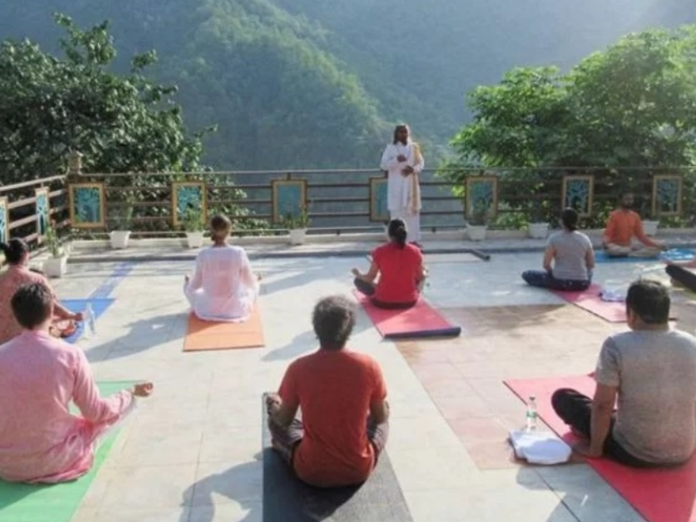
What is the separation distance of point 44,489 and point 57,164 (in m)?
9.48

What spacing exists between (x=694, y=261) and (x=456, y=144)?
320 inches

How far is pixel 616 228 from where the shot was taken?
9203 millimetres

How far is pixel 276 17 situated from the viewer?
1276 inches

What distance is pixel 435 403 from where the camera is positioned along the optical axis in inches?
165

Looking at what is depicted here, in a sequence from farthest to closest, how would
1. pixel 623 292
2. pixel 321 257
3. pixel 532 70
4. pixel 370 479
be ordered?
pixel 532 70, pixel 321 257, pixel 623 292, pixel 370 479

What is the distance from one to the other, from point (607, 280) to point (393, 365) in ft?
12.2

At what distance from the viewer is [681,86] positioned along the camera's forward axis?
1224 cm

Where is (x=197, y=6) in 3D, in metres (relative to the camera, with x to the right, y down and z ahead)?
(-5.83, -9.86, 29.46)

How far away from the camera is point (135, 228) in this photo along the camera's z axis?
38.5 feet

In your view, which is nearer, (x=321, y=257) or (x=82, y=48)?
(x=321, y=257)

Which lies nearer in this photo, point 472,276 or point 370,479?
point 370,479

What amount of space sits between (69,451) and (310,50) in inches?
1088

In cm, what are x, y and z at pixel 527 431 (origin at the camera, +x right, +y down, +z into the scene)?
(86, 81, 365)

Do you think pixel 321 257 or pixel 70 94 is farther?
pixel 70 94

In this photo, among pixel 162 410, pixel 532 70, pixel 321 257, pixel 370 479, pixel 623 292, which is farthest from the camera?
pixel 532 70

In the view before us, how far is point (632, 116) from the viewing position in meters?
12.6

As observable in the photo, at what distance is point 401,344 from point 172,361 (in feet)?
5.21

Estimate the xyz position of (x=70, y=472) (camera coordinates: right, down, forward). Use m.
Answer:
(-1.19, 0.91, 3.26)

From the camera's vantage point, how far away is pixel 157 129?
13168mm

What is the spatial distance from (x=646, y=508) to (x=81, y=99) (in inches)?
441

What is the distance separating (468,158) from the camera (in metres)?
14.7

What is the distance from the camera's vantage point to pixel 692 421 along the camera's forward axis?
324 cm
